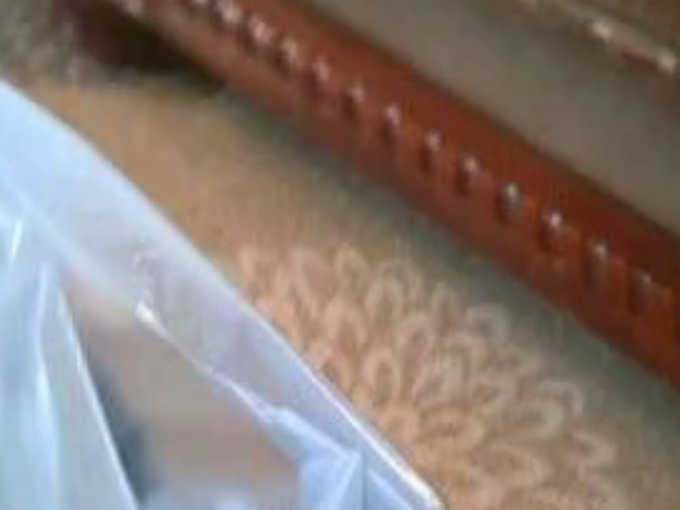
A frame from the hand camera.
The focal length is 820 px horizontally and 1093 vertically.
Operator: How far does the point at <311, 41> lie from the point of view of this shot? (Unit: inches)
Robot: 29.7
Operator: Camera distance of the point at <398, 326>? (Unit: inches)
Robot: 29.6
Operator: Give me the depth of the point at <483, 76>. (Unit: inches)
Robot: 26.5
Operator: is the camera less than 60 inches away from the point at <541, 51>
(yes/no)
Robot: Yes
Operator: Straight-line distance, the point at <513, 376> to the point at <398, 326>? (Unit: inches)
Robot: 4.3
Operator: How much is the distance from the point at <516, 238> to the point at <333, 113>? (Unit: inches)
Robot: 7.5
